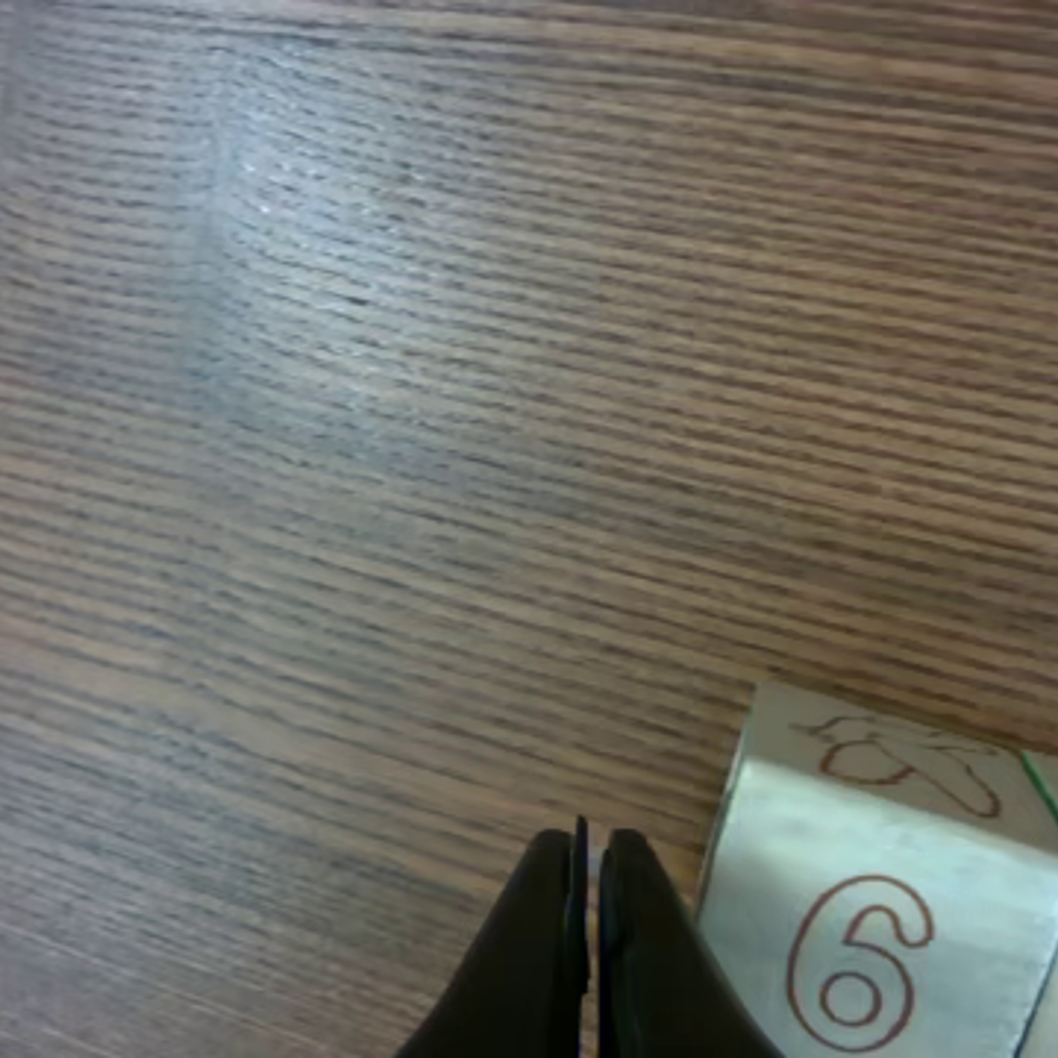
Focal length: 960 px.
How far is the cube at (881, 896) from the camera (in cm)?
8.1
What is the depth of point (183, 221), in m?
0.126
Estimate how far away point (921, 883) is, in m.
0.084
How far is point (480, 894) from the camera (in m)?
0.128
